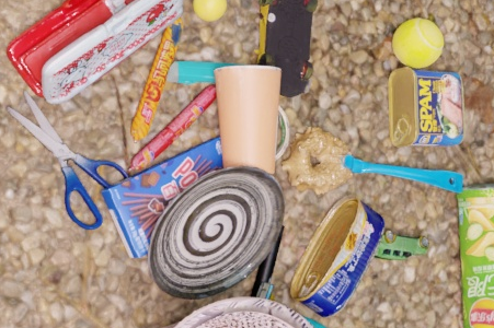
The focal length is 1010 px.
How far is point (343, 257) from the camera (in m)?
1.192
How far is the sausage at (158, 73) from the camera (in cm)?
116.2
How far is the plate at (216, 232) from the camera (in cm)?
113.6
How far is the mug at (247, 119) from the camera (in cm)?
115.7
